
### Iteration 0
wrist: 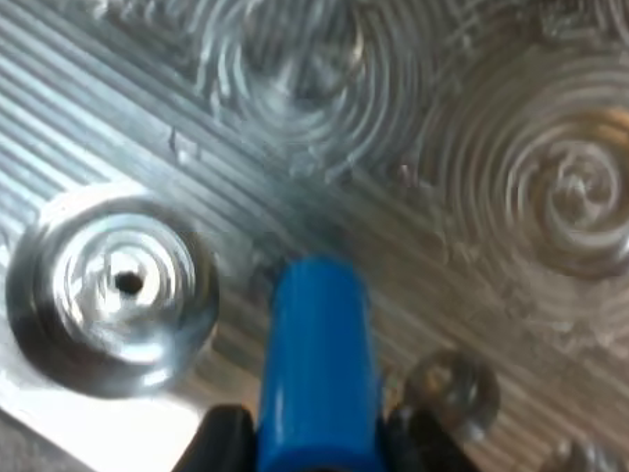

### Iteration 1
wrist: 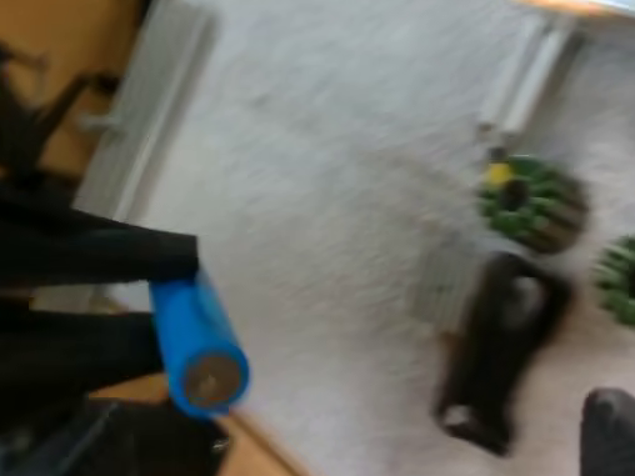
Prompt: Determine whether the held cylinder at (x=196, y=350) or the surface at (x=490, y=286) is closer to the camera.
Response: the held cylinder at (x=196, y=350)

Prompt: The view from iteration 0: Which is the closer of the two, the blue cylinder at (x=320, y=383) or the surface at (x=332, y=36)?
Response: the blue cylinder at (x=320, y=383)

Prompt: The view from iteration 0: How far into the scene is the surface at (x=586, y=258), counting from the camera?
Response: 16.3 cm

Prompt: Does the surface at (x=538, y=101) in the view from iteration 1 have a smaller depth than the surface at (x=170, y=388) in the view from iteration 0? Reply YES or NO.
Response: NO

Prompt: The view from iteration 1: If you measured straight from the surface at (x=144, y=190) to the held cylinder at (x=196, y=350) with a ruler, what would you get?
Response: 48.4 cm

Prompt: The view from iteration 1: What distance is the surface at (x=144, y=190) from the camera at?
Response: 63.0 cm

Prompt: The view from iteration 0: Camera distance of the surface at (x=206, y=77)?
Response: 15.3 cm

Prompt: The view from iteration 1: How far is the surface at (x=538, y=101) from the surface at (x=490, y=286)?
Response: 9.7 cm

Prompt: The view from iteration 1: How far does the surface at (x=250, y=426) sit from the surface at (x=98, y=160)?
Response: 30.1 cm

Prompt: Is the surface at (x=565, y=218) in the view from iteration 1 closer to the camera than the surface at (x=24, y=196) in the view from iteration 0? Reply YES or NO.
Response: NO

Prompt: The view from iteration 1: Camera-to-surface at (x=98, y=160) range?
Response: 66.9 cm

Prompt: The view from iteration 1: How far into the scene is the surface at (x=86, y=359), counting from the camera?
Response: 20.0 cm

